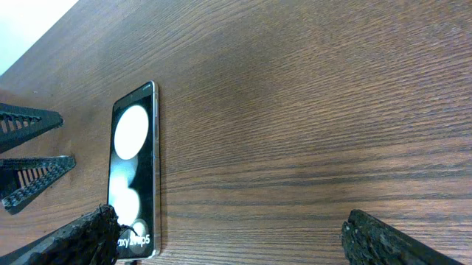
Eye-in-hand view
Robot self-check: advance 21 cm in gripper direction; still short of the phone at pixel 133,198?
No.
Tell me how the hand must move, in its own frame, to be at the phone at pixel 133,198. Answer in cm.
Move 9.2 cm left, 7.5 cm down and 10.0 cm forward.
